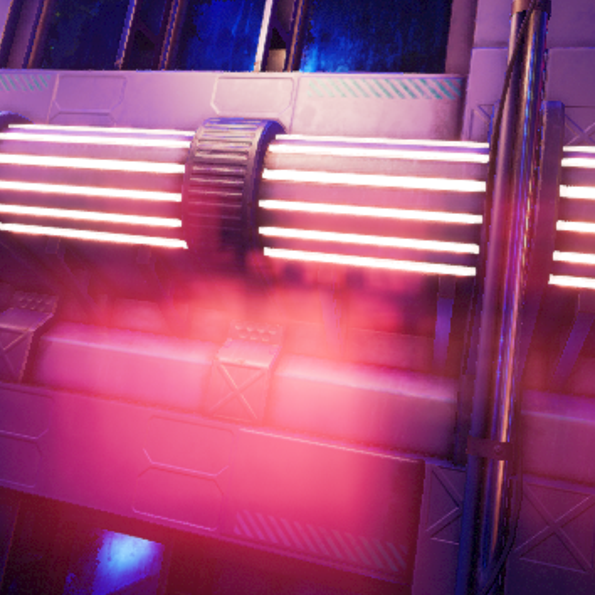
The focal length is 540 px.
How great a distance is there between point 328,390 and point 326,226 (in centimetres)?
116

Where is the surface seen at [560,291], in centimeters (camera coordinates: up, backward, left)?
(3, -275, -137)

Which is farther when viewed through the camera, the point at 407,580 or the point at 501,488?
the point at 407,580

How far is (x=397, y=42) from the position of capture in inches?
167

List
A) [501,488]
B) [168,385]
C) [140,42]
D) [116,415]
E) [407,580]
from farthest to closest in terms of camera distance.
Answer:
[140,42] > [168,385] > [116,415] > [407,580] > [501,488]

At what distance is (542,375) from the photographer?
3.33 metres

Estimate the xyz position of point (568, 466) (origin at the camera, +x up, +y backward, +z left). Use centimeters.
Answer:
(-96, -306, -156)

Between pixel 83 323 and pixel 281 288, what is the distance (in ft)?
5.74

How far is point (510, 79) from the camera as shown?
223 centimetres

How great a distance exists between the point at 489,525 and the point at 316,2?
13.9 feet

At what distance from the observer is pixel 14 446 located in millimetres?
3654

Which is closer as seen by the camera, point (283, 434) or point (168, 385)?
point (283, 434)

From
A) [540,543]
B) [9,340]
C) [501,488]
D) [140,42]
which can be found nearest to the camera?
[501,488]

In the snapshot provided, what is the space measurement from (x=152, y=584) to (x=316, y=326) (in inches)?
87.9

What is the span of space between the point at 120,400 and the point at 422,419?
6.65 ft

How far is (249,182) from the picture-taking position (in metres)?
2.85

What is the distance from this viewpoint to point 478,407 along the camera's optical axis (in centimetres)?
204

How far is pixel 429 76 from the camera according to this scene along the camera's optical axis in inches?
133

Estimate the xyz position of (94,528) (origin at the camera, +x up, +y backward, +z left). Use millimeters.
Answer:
(-1748, -4170, 1532)

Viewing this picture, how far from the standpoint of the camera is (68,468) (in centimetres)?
353

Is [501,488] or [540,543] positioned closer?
[501,488]

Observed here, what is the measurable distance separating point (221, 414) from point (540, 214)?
2.25 meters

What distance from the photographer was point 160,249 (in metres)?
3.37
